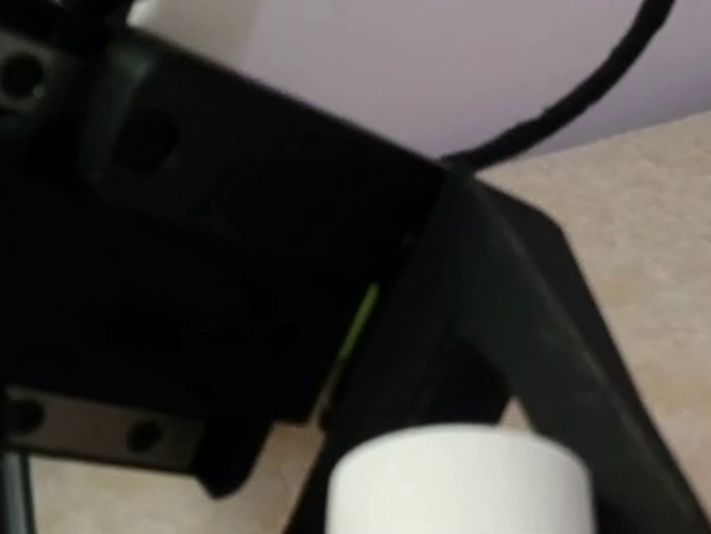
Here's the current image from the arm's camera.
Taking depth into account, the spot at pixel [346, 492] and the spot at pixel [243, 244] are 4 centimeters apart.
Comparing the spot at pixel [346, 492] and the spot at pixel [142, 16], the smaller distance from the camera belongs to the spot at pixel [346, 492].
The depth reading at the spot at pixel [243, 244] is 13 centimeters.
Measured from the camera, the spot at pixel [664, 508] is 10 centimeters away.
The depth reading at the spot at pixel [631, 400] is 11 centimeters.
